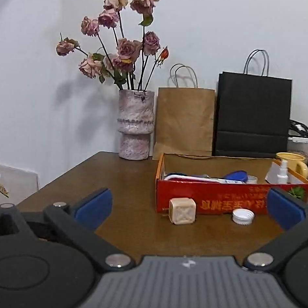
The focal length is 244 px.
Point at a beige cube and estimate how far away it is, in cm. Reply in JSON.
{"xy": [182, 210], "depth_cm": 41.6}
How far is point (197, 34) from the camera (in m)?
0.87
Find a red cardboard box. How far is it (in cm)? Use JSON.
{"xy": [231, 200], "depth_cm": 46.0}
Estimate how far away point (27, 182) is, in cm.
95.1
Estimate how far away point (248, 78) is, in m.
0.79
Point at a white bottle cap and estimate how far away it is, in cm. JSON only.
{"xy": [243, 216], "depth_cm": 43.1}
